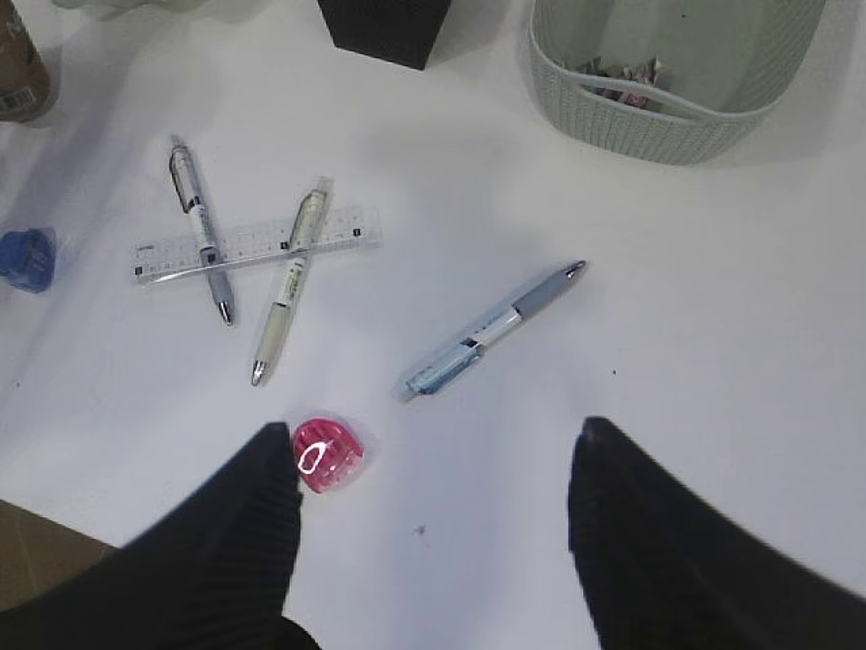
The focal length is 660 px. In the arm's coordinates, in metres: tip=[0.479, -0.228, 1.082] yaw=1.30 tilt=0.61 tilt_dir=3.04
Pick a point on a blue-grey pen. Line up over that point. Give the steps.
Blue-grey pen: pixel (464, 352)
Spot straight below the gripper: (476, 421)
Gap right in the image ≈ -0.006 m
Gap up in the image ≈ 0.042 m
Image right, in the arm's axes = (cos(yaw), sin(yaw)) = (cos(1.30), sin(1.30)) = (0.267, 0.964)
Image up, in the arm's axes = (-sin(yaw), cos(yaw)) = (-0.964, 0.267)
Move = gap right * image right + gap up * image up = -0.006 * (0.267, 0.964) + 0.042 * (-0.964, 0.267) = (-0.042, 0.005) m
New position = tip + move = (0.479, -0.228) + (-0.042, 0.005) = (0.437, -0.223) m
Length of the move = sqrt((-0.042)^2 + 0.005^2) = 0.042 m
Lined up already (within 0.02 m)? 0.042 >= 0.02, so no
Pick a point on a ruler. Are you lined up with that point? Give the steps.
Ruler: pixel (164, 260)
Spot straight below the gripper: (476, 421)
Gap right in the image ≈ -0.210 m
Gap up in the image ≈ 0.110 m
Image right, in the arm's axes = (cos(yaw), sin(yaw)) = (cos(1.30), sin(1.30)) = (0.267, 0.964)
Image up, in the arm's axes = (-sin(yaw), cos(yaw)) = (-0.964, 0.267)
Move = gap right * image right + gap up * image up = -0.210 * (0.267, 0.964) + 0.110 * (-0.964, 0.267) = (-0.162, -0.173) m
New position = tip + move = (0.479, -0.228) + (-0.162, -0.173) = (0.317, -0.401) m
Length of the move = sqrt((-0.162)^2 + (-0.173)^2) = 0.237 m
Lined up (within 0.02 m)? 0.237 >= 0.02, so no
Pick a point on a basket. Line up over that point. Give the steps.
Basket: pixel (732, 54)
Spot straight below the gripper: (476, 421)
Gap right in the image ≈ 0.179 m
Gap up in the image ≈ 0.244 m
Image right, in the arm's axes = (cos(yaw), sin(yaw)) = (cos(1.30), sin(1.30)) = (0.267, 0.964)
Image up, in the arm's axes = (-sin(yaw), cos(yaw)) = (-0.964, 0.267)
Move = gap right * image right + gap up * image up = 0.179 * (0.267, 0.964) + 0.244 * (-0.964, 0.267) = (-0.187, 0.238) m
New position = tip + move = (0.479, -0.228) + (-0.187, 0.238) = (0.292, 0.010) m
Length of the move = sqrt((-0.187)^2 + 0.238^2) = 0.303 m
Lined up already (within 0.02 m)? 0.303 >= 0.02, so no
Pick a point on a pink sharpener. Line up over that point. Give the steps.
Pink sharpener: pixel (329, 452)
Spot straight below the gripper: (476, 421)
Gap right in the image ≈ -0.088 m
Gap up in the image ≈ -0.018 m
Image right, in the arm's axes = (cos(yaw), sin(yaw)) = (cos(1.30), sin(1.30)) = (0.267, 0.964)
Image up, in the arm's axes = (-sin(yaw), cos(yaw)) = (-0.964, 0.267)
Move = gap right * image right + gap up * image up = -0.088 * (0.267, 0.964) + (-0.018) * (-0.964, 0.267) = (-0.006, -0.090) m
New position = tip + move = (0.479, -0.228) + (-0.006, -0.090) = (0.473, -0.318) m
Length of the move = sqrt((-0.006)^2 + (-0.090)^2) = 0.090 m
Lined up already (within 0.02 m)? 0.090 >= 0.02, so no
